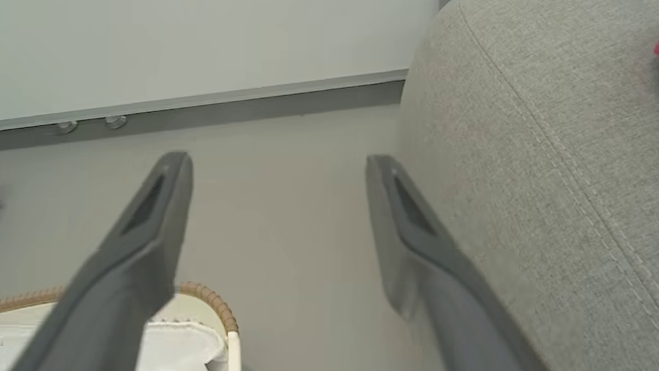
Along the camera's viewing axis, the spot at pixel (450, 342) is 7.7 cm out.
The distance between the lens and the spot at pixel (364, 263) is 62.4 cm.
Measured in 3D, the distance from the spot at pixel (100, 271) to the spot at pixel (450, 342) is 5.4 cm.
